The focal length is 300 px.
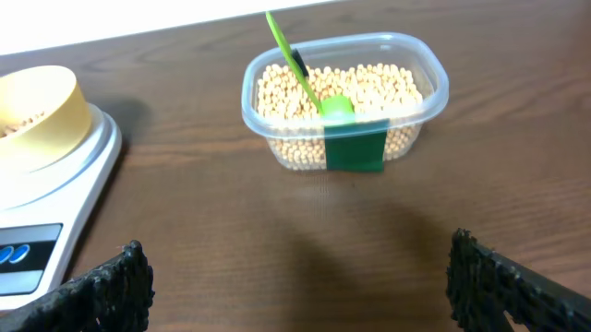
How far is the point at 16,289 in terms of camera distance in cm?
21.6

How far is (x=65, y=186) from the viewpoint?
26.7cm

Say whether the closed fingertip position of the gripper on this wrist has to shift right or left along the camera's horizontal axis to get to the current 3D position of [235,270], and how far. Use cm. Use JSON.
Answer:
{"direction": "left", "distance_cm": 4.2}

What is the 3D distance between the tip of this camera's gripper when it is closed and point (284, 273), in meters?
0.126

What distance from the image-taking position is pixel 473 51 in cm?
36.1

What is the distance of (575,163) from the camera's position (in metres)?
0.238

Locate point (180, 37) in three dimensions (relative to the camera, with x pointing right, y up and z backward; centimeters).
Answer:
(-19.2, 21.7, -50.9)

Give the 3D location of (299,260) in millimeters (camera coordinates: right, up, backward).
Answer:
(5, -70, -218)

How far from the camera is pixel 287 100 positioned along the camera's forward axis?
258 millimetres

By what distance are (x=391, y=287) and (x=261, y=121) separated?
144 mm

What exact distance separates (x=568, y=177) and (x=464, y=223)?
0.311 ft

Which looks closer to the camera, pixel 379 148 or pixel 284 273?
pixel 284 273

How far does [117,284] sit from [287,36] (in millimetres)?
438

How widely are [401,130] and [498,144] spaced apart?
0.344 feet

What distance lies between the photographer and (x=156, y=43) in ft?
1.659

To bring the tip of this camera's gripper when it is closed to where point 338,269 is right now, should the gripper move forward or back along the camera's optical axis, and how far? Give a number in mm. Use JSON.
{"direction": "forward", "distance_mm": 115}

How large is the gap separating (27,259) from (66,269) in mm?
27

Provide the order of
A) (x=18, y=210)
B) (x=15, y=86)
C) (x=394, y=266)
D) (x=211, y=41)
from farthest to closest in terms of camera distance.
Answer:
1. (x=211, y=41)
2. (x=15, y=86)
3. (x=18, y=210)
4. (x=394, y=266)

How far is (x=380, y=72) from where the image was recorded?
277mm

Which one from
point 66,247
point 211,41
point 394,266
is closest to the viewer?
point 394,266

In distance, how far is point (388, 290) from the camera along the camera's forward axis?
0.196m

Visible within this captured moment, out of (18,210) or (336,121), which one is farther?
(18,210)

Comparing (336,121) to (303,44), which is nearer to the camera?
(336,121)

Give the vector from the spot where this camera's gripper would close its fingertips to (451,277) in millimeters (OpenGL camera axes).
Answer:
(48, 1, 6)

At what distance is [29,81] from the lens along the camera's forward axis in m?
0.300

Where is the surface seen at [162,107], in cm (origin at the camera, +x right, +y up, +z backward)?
(-16.4, 7.2, -37.6)

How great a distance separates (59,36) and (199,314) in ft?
1.977
